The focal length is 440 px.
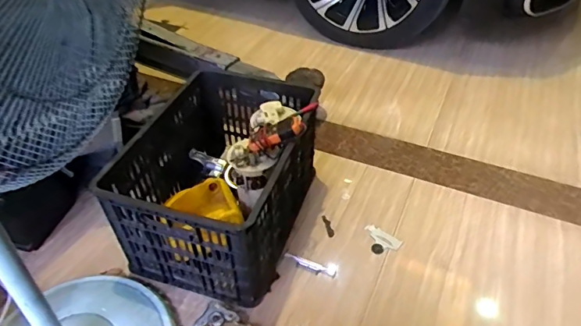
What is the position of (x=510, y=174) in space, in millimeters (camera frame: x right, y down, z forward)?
(624, 32, 1263)

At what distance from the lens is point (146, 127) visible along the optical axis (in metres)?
0.99

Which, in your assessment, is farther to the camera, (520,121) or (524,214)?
(520,121)

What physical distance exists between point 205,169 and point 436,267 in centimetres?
63.7

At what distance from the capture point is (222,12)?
2.11m

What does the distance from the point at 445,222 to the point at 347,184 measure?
27.7 cm

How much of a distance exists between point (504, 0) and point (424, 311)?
1319 millimetres

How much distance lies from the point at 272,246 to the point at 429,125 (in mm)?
747

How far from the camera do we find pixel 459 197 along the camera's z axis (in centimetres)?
119.5

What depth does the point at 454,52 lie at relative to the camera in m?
1.81

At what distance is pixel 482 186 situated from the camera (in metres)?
1.24

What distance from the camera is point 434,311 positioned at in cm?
95.5

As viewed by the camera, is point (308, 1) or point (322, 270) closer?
point (322, 270)

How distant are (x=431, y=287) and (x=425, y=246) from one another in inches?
4.58

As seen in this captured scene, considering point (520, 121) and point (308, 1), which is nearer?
point (520, 121)

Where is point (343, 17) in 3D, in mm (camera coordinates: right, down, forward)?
(219, -597, 1824)

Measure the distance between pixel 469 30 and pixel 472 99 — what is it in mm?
432

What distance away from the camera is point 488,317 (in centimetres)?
93.0

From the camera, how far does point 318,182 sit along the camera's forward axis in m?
1.25

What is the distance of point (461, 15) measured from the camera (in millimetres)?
1786

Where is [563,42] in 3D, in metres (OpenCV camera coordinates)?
(1.124, -0.497, 1.833)

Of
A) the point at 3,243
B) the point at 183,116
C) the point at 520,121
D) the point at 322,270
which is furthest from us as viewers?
the point at 520,121

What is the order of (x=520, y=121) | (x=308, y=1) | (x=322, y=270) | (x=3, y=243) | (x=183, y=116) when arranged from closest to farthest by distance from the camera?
(x=3, y=243) < (x=322, y=270) < (x=183, y=116) < (x=520, y=121) < (x=308, y=1)
